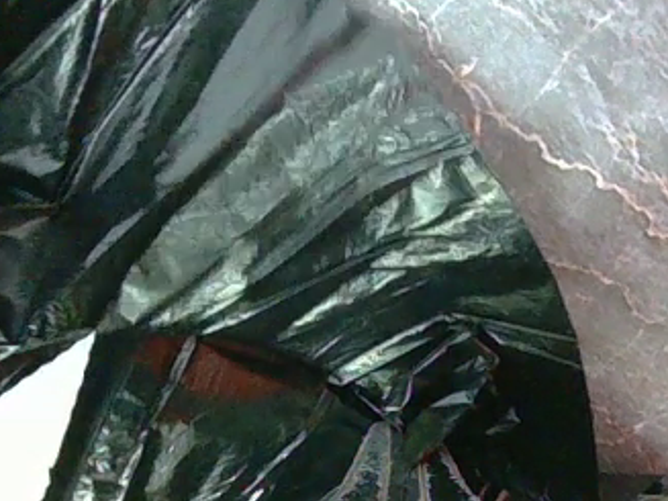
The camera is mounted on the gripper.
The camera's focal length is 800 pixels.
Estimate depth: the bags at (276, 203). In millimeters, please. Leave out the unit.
128

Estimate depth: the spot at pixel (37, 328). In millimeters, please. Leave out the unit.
127

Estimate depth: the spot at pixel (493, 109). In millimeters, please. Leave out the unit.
123

